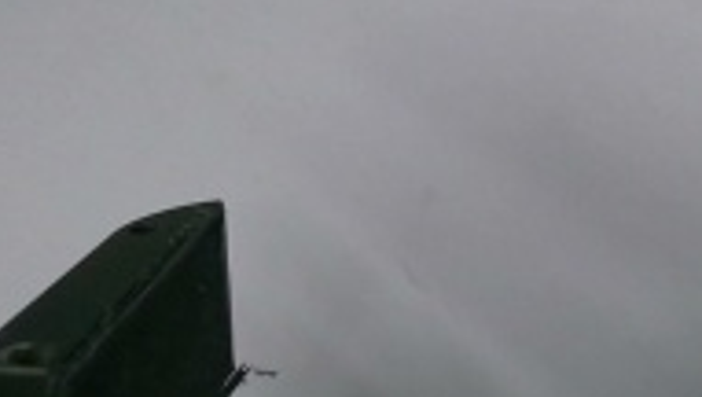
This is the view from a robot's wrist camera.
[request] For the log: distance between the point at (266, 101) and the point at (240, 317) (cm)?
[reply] around 4.3 centimetres
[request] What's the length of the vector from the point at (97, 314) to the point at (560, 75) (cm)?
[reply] around 10.1 centimetres
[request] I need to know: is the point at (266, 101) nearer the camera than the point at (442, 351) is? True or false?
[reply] false
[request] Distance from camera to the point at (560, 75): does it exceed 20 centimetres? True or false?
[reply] false
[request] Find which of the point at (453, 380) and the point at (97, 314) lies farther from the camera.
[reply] the point at (453, 380)
